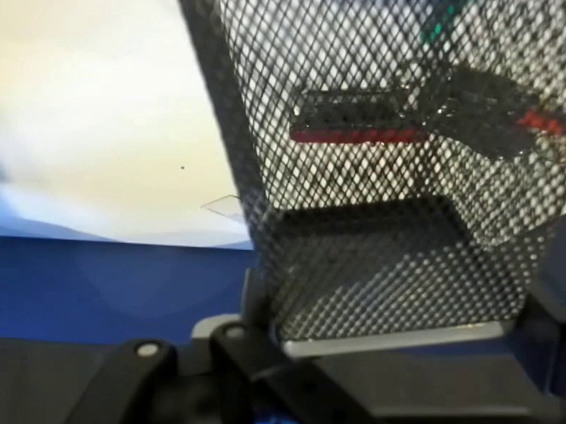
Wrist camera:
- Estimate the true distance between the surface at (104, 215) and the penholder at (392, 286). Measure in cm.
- 48.6 centimeters
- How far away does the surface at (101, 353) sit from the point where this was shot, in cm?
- 57.0 centimeters
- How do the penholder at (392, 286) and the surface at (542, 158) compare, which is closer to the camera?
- the surface at (542, 158)
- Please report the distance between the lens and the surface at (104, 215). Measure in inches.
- 22.2 inches
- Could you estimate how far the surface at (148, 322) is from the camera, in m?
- 0.610 meters
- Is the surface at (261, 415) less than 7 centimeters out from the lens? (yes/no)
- no
